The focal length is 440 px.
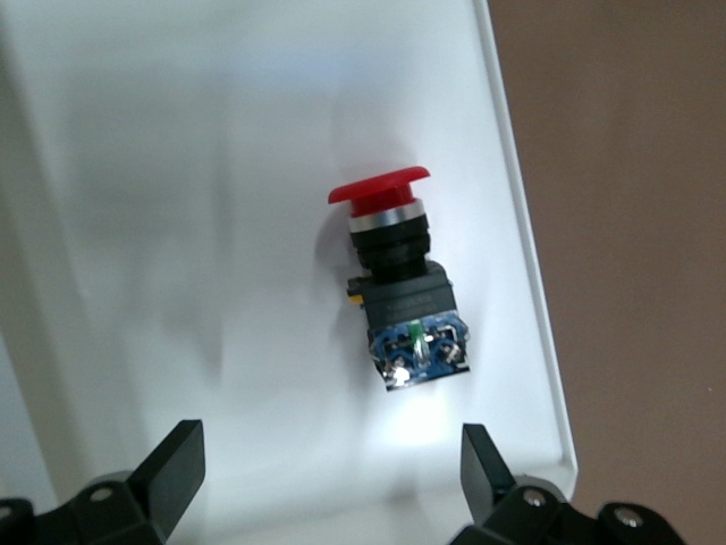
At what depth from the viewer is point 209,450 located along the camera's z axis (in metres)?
0.201

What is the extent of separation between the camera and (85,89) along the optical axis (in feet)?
0.601

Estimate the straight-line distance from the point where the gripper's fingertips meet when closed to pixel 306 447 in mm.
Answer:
47

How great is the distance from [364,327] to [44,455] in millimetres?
152

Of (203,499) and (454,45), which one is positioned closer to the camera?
(454,45)

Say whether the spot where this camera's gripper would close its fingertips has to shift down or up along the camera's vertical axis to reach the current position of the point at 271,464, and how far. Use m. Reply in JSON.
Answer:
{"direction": "down", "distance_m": 0.029}

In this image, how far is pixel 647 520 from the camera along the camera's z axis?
0.094 metres

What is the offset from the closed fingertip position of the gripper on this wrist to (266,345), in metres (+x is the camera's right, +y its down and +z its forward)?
(-0.034, -0.028, 0.033)

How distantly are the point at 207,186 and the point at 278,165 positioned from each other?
0.032 m

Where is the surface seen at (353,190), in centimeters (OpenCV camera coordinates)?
(-0.5, -3.1, 16.3)

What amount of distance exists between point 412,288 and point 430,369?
0.031m

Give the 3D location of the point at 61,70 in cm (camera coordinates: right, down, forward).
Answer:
(-12.8, -8.5, 18.3)

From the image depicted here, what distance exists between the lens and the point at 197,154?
18.7 cm

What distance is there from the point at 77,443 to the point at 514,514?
190 millimetres

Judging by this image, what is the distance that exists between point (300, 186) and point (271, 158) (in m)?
0.017

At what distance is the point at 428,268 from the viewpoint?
0.169 metres

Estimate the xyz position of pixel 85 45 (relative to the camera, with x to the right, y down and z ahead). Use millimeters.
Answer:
(-117, -95, 181)

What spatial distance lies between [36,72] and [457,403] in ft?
0.760

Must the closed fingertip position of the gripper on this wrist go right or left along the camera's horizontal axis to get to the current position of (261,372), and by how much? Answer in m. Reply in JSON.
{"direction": "left", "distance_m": 0.036}

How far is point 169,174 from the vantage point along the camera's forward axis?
7.39 inches

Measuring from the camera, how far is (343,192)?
0.165m

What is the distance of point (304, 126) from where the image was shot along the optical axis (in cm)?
18.6

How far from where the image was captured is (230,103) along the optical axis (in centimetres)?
18.5
